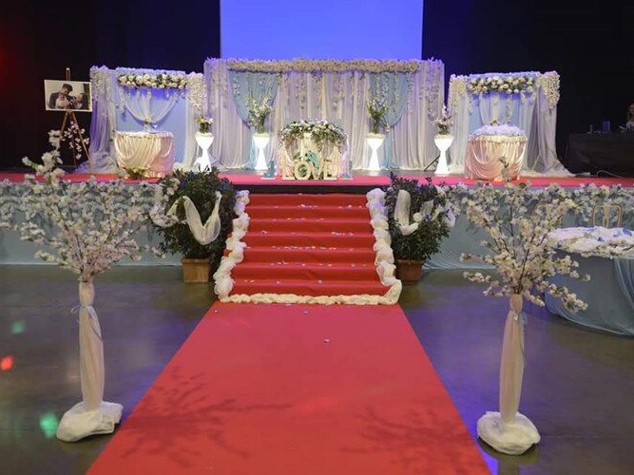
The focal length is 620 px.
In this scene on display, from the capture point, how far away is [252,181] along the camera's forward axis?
825cm

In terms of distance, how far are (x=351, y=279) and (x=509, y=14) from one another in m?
8.57

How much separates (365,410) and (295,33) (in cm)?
1007

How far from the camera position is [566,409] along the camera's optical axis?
3.81 metres

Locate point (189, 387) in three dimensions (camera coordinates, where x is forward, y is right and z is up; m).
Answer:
(4.02, -0.82, -0.96)

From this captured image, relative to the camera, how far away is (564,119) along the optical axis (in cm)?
1258

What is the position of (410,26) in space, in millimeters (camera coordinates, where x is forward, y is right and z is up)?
(12494, 1862, 4227)

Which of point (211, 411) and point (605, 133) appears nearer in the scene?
point (211, 411)

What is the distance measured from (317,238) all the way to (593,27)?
28.4ft

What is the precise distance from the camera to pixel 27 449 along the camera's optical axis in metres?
3.24

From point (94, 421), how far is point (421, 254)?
4.31 m

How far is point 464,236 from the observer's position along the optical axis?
303 inches

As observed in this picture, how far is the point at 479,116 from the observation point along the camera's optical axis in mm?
11289

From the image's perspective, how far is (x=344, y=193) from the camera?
806cm

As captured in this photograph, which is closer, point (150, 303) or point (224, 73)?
point (150, 303)

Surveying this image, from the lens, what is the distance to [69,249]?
11.1 feet

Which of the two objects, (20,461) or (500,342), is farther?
(500,342)

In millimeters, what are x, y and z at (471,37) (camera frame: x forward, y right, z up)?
(12720, 3151, 4069)

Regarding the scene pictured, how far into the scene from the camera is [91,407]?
11.3 ft

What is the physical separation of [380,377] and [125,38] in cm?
1058

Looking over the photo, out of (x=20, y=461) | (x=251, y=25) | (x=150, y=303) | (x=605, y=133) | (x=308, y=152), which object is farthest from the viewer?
(x=251, y=25)

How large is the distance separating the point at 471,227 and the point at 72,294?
4.65 metres

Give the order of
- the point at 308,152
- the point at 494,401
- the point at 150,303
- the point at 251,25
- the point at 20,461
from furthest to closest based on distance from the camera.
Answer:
the point at 251,25 → the point at 308,152 → the point at 150,303 → the point at 494,401 → the point at 20,461
